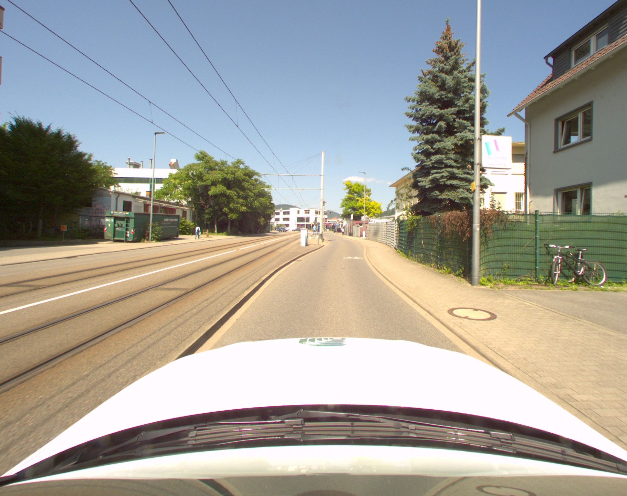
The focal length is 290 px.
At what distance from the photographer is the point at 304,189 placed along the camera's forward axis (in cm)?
3272

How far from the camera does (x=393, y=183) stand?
36858mm

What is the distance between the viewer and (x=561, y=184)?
11818mm

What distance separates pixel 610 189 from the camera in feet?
32.2

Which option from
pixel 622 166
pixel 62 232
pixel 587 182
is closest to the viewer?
pixel 622 166

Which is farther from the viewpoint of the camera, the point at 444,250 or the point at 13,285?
the point at 444,250

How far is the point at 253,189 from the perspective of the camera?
47.6m

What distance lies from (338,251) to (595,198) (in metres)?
12.6

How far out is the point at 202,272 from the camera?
355 inches

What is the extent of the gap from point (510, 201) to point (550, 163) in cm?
844

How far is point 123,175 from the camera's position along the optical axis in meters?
51.2

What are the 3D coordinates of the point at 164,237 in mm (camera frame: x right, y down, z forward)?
(-14073, -1085, 27667)

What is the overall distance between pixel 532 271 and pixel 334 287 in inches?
205

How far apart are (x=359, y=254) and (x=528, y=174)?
9218mm

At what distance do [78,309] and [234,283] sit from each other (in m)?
3.10

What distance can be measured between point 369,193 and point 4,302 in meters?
74.4

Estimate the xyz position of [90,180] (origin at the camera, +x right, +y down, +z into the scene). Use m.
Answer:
(-19.31, -5.80, 25.15)

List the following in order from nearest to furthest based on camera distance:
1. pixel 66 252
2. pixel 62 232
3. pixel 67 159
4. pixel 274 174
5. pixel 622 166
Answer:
pixel 622 166
pixel 66 252
pixel 67 159
pixel 62 232
pixel 274 174

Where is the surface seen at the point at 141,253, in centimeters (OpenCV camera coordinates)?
(-896, 26, 1542)

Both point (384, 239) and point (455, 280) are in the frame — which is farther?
point (384, 239)

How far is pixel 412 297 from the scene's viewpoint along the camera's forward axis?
6.21m

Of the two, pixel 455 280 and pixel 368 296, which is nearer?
pixel 368 296

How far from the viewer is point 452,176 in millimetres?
14638
